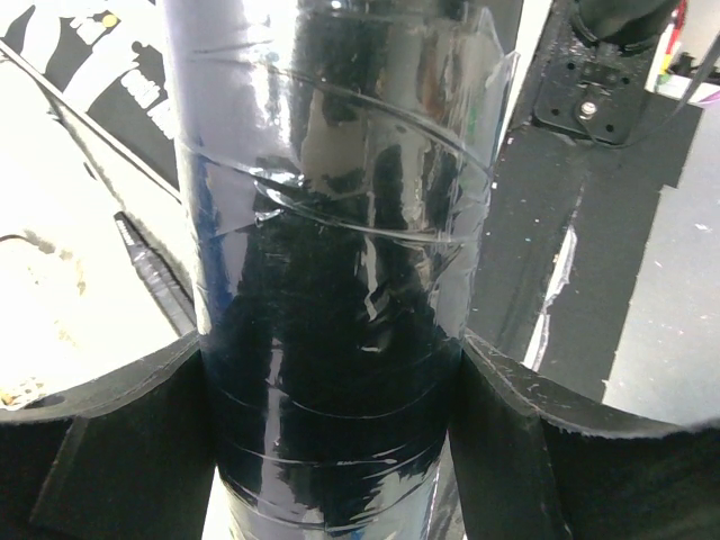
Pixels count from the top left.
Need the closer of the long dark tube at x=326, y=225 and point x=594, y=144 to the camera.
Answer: The long dark tube at x=326, y=225.
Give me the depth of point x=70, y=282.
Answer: Around 14 inches.
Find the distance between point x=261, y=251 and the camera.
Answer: Around 3 inches.
